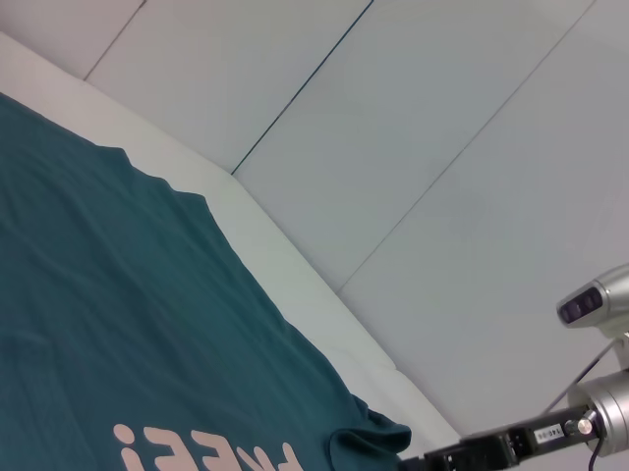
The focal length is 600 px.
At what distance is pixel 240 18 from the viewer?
41.70 inches

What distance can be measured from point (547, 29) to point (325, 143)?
16.77 inches

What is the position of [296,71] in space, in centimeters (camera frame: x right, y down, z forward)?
(-2.3, -33.7, 119.3)

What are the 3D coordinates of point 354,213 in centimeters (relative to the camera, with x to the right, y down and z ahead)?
(8.5, -4.9, 108.8)

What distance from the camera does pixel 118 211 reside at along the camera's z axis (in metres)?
0.597

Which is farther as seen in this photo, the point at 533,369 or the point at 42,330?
the point at 533,369

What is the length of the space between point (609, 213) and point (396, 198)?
0.335 metres

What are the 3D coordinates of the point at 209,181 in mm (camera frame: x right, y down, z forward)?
(-173, -105, 1057)

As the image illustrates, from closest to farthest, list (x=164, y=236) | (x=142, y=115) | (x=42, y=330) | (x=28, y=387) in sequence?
1. (x=28, y=387)
2. (x=42, y=330)
3. (x=164, y=236)
4. (x=142, y=115)

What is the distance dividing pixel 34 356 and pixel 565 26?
0.905m

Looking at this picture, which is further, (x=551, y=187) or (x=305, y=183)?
(x=305, y=183)

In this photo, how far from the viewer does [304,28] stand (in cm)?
114.4

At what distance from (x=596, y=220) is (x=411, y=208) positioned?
28.8 centimetres

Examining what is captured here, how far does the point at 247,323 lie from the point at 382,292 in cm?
46.1

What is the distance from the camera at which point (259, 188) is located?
4.023ft

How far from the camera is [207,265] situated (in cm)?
65.4

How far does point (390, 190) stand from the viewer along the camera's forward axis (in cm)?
105.4

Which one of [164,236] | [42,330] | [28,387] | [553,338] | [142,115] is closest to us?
[28,387]

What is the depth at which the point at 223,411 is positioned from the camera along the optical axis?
42.5 centimetres

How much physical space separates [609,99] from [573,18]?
147 millimetres

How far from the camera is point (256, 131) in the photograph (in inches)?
48.63

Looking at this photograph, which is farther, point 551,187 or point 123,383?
point 551,187

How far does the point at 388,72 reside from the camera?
1.104m
